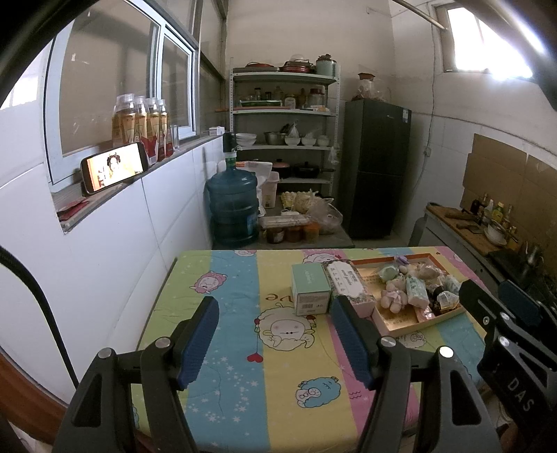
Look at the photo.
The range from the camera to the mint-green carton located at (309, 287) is 39.1 centimetres.
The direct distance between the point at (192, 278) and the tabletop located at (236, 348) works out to 23.4 centimetres.
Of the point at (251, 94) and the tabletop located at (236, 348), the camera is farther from the point at (251, 94).
